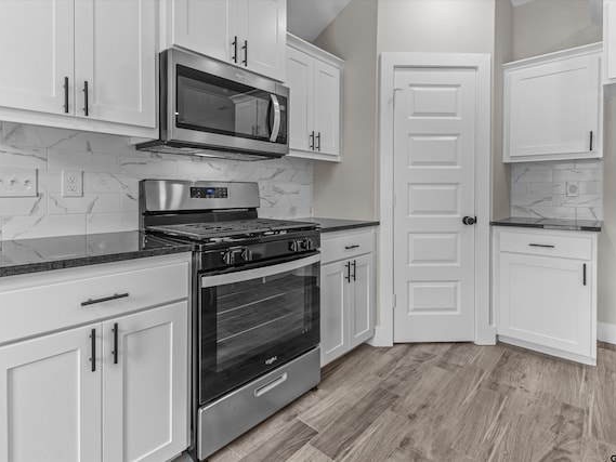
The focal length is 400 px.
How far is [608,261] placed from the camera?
10.4 ft

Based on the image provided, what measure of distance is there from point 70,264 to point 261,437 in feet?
4.03

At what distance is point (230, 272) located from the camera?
175 cm

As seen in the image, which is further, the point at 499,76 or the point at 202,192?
the point at 499,76

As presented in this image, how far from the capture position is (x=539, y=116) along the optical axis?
3.08m

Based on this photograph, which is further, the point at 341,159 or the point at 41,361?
the point at 341,159

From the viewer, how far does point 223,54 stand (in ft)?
6.68

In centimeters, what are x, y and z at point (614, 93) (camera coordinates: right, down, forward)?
(211, -95, 277)

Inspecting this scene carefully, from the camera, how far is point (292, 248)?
2071 mm

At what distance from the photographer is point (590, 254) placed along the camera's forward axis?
8.79ft

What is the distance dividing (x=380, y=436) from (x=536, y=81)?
2.80 metres

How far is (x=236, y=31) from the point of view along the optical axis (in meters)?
2.10

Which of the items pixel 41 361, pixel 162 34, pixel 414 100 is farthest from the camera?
pixel 414 100

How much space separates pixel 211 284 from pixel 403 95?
2.15 metres

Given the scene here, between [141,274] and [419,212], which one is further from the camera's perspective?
[419,212]

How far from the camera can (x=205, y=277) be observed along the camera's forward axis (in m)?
1.66

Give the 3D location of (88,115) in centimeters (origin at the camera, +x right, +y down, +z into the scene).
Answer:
(-90, -47, 160)

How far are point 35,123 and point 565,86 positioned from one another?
3.36 meters

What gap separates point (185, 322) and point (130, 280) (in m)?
0.32

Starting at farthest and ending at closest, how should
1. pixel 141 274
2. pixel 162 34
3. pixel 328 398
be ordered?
pixel 328 398, pixel 162 34, pixel 141 274

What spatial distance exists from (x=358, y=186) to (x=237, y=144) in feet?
4.12

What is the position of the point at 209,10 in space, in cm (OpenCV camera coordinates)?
(-49, -109, 196)

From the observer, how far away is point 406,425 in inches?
79.6
